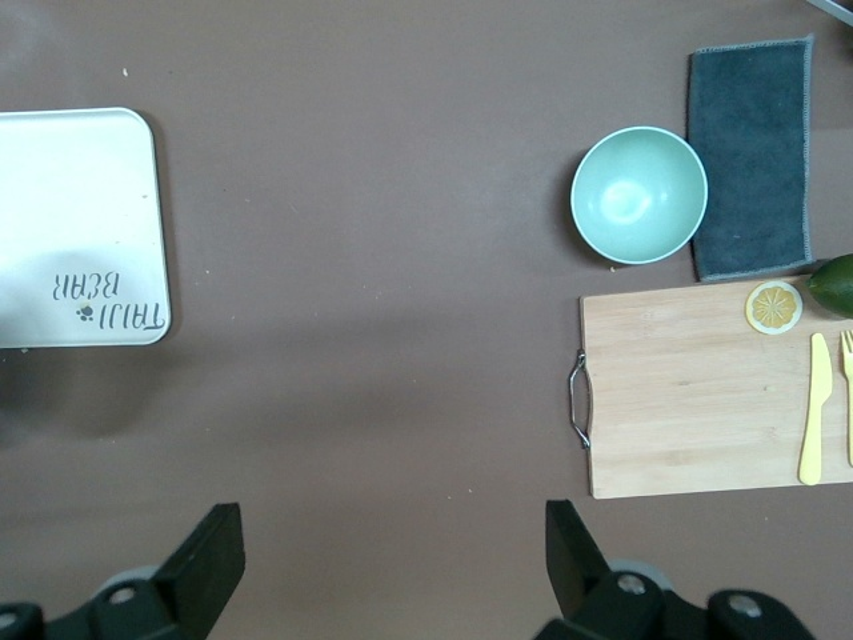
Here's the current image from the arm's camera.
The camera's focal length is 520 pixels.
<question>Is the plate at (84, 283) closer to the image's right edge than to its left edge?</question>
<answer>no</answer>
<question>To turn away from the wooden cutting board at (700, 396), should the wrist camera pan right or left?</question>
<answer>left</answer>
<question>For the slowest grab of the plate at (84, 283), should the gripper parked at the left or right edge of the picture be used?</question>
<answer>right</answer>
